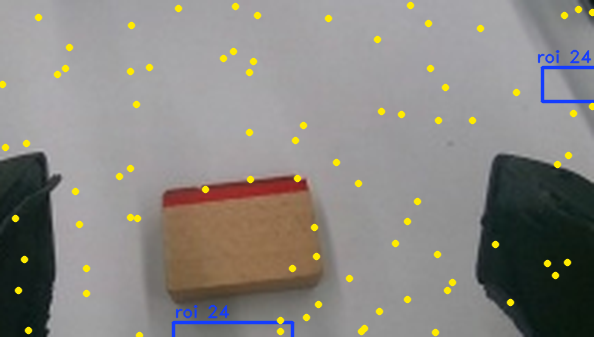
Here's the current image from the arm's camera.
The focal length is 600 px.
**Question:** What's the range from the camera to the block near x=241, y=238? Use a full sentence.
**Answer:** The estimated depth of the block near x=241, y=238 from the camera is 13.7 cm.

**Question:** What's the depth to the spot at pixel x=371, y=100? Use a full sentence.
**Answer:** The spot at pixel x=371, y=100 is at a depth of 16.9 cm.

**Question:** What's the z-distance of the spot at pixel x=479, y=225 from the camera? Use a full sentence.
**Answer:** From where the picture was taken, the spot at pixel x=479, y=225 is about 15.9 cm away.

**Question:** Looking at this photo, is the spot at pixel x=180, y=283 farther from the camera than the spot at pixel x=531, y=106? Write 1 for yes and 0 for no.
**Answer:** 0

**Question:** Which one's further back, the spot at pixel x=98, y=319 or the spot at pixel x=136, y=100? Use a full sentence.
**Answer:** For the spot at pixel x=98, y=319 versus the spot at pixel x=136, y=100, the deeper object is the spot at pixel x=136, y=100.

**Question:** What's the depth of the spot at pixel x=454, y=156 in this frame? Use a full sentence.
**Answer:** The depth at the spot at pixel x=454, y=156 is 16.5 cm.

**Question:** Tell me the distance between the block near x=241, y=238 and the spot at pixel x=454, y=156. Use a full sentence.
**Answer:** A string stretched from the block near x=241, y=238 to the spot at pixel x=454, y=156 would measure 6.4 cm.

